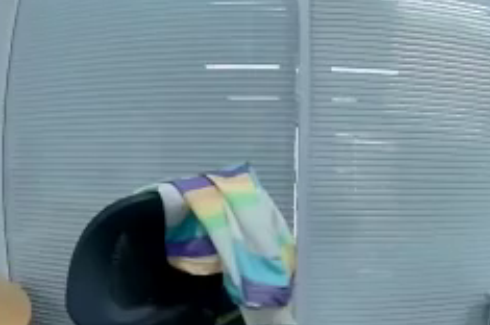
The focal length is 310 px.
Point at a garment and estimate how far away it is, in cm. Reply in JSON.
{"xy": [234, 234], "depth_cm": 32.7}
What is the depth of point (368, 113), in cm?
94.1
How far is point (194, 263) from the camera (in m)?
0.334
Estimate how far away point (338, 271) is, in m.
0.953
